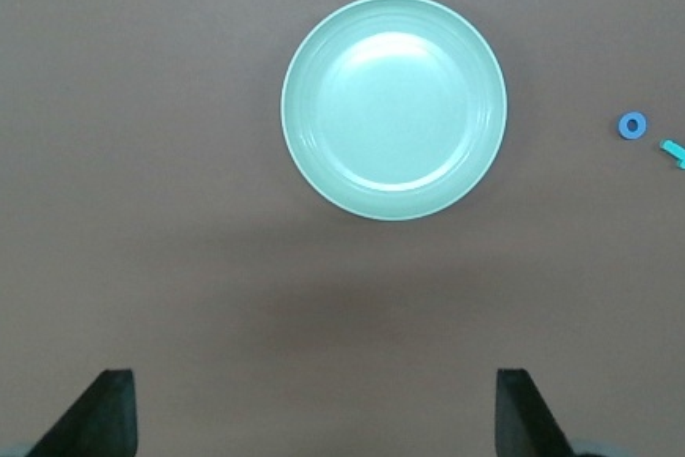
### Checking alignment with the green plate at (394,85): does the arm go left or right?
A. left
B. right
B

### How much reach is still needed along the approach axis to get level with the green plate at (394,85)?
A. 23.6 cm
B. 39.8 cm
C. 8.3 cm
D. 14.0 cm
B

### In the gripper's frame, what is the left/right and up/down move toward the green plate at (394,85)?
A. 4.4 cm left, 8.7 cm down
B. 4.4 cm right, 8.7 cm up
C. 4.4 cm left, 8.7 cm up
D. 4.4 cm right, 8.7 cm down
B

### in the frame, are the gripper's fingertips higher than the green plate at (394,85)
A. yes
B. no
B

